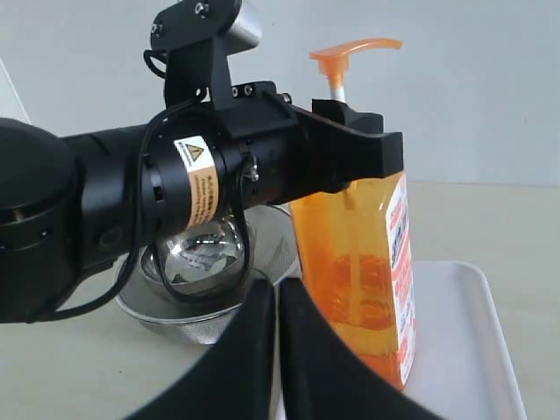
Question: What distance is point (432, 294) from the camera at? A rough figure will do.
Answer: Approx. 19 in.

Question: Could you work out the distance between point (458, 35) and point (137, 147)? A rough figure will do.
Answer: Approx. 19 in.

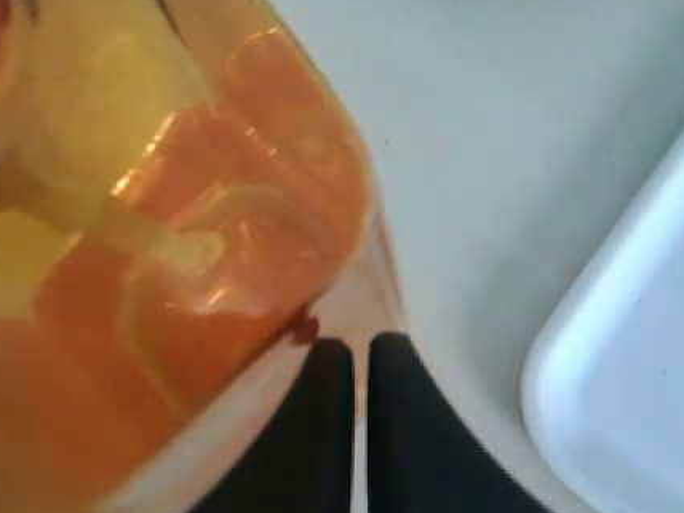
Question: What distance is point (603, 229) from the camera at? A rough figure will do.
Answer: Approx. 10 in.

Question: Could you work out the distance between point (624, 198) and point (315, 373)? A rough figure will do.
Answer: Approx. 8 in.

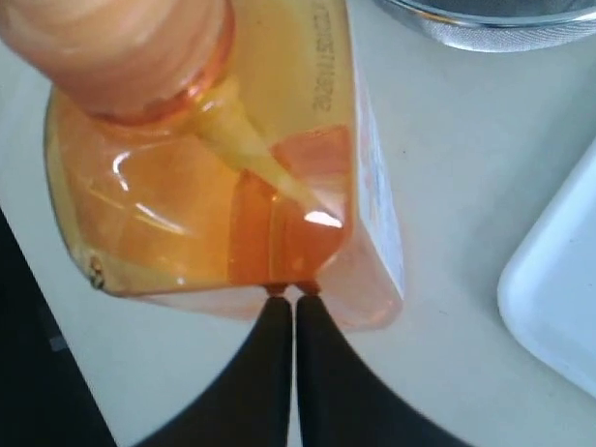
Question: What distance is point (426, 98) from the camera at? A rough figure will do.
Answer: Approx. 12 in.

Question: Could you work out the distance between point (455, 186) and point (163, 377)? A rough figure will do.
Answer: Approx. 8 in.

